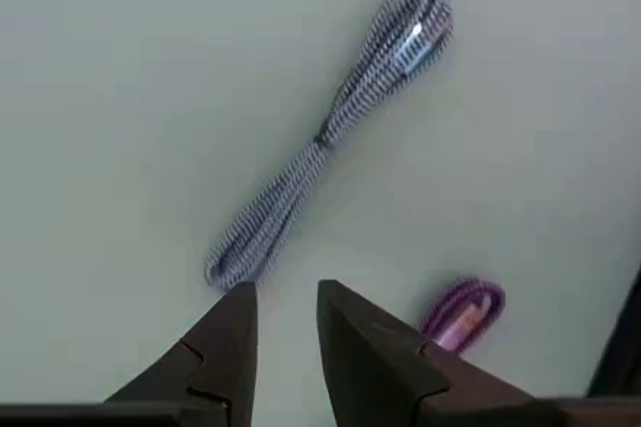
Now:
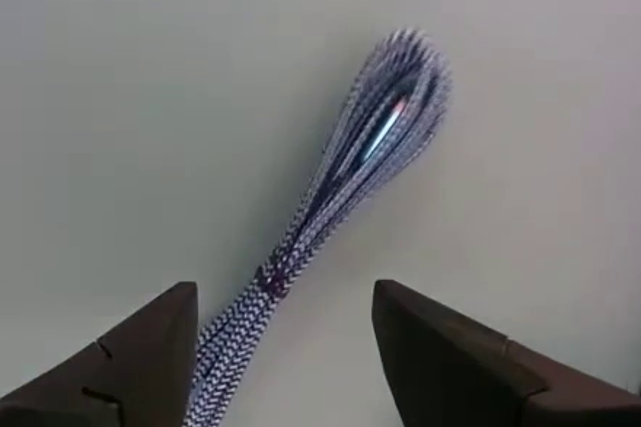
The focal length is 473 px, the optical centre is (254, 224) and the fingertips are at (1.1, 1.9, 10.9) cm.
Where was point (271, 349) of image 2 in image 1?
[332, 184]
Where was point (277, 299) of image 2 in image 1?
[331, 151]
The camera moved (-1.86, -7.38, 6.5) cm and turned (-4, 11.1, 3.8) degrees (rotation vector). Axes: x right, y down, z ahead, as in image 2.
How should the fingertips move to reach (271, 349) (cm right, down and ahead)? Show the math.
In image 1: (332, 184)
Lens distortion: small
With the camera's turn undone = (332, 184) rotated by (4, -11.1, -3.8) degrees = (236, 149)
Disparity in y = 149 - 349 = -200 px
Pixels from centre = 149 - 224 = -75 px
Depth = (focal length * move down - pixels from centre * move ahead) / disparity = (473 * (-7.38) - (-75) * 6.5) / (-200) = (-3490.74 - (-487.5)) / (-200) = -3003.24 / (-200) = 15.0 cm
Right of the camera = (x - centre x) * depth / focal length = (271 - 254) * 15.0 / 473 = 0.5 cm
Down from the camera = (y - centre y) * depth / focal length = (349 - 224) * 15.0 / 473 = 4.0 cm
From the fingertips = (right, down, depth) - fingertips = (0.5, 4.0, 15.0) - (1.1, 1.9, 10.9) = (-0.6, 2.1, 4.1) cm
Would closing now pinch that exact spot? no
